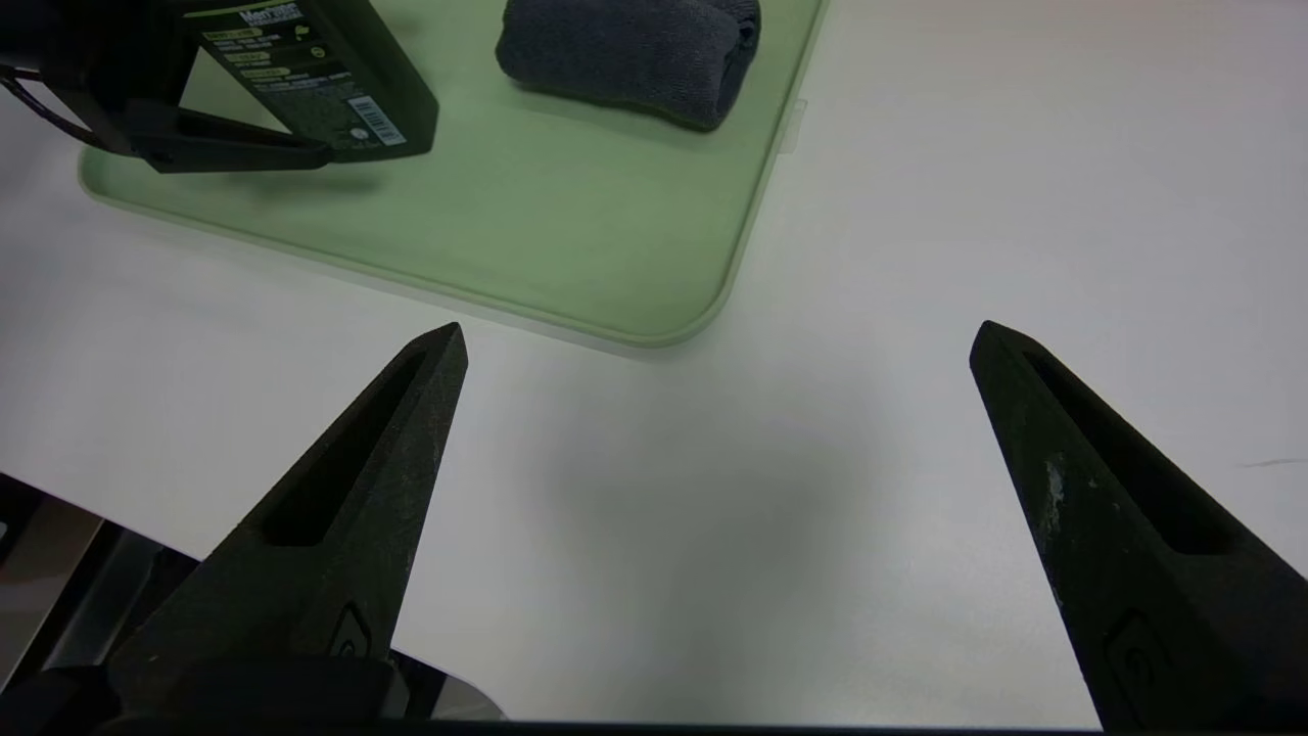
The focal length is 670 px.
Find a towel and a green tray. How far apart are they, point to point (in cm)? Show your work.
Towel: pixel (656, 54), depth ~ 27.7 cm
Green tray: pixel (569, 213), depth ~ 30.8 cm
Gap across the image ~ 7.2 cm
Depth gap = 30.8 - 27.7 = 3.1 cm
Total distance = sqrt(gap across the image**2 + depth gap**2) = sqrt(7.2**2 + 3.1**2) = 7.8 cm
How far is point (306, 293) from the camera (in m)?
0.322
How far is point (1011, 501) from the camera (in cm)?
23.5
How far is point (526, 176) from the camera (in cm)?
31.9
